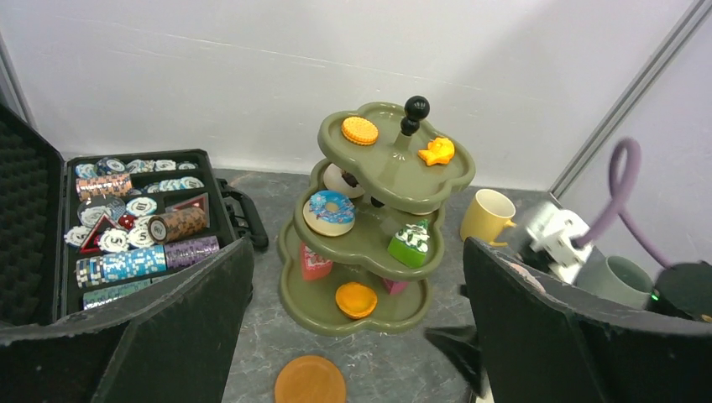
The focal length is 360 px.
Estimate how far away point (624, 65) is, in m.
0.779
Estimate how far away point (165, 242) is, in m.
0.486
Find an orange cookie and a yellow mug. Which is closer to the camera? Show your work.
Orange cookie: pixel (359, 130), depth ≈ 45.5 cm
Yellow mug: pixel (490, 211), depth ≈ 71.9 cm
Depths: 45.5 < 71.9
Closer to the camera: orange cookie
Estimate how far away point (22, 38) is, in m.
0.541
